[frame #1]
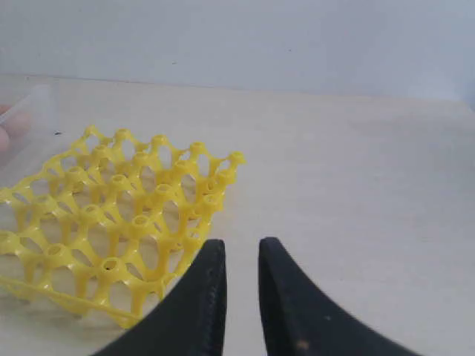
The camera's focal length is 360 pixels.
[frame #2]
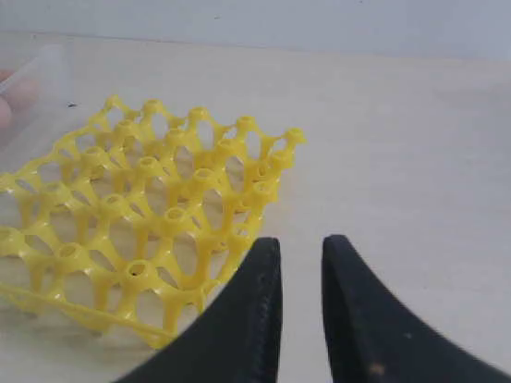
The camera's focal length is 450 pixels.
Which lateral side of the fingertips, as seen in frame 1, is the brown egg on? left
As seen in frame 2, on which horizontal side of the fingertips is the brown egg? left
